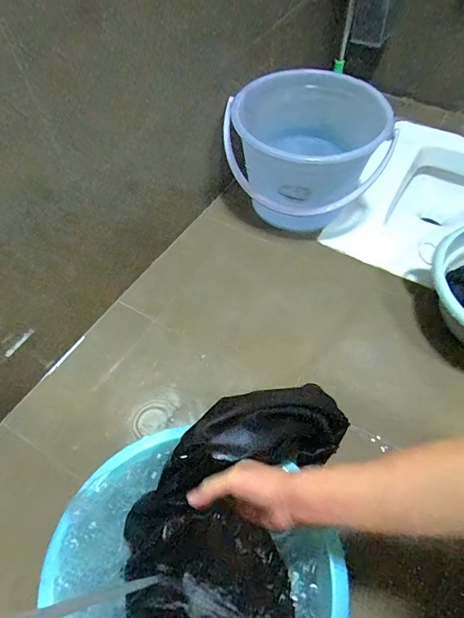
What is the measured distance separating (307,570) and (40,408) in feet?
1.654

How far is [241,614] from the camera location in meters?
0.452

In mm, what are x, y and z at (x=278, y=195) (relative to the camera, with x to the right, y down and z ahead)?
(95, -230, 832)

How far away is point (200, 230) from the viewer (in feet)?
2.896

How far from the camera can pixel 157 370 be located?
2.422 ft

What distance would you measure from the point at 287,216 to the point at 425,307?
1.113 ft

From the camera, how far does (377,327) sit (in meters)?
0.784

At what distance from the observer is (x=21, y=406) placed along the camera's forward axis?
2.288 feet

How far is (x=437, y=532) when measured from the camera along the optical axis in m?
0.338

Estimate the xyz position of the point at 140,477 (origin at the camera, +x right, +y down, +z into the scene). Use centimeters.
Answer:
(-12.1, 22.1, 52.1)

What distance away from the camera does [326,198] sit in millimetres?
814

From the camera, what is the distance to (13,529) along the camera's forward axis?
0.594 metres

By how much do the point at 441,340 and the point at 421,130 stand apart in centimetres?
62.8

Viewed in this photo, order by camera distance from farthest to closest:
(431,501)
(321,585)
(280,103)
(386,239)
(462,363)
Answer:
1. (386,239)
2. (280,103)
3. (462,363)
4. (321,585)
5. (431,501)

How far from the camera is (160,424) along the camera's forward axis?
699mm

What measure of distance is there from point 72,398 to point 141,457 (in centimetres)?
25.8

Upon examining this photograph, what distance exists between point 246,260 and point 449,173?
0.650m

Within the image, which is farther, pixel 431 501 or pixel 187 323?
pixel 187 323

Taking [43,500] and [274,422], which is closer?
[274,422]

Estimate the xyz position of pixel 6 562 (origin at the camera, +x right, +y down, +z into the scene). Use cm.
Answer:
(-32.4, 36.5, 56.4)

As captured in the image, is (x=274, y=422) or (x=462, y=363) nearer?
(x=274, y=422)

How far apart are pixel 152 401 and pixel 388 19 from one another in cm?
87.7

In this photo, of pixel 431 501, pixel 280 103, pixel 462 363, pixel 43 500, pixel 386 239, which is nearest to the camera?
pixel 431 501
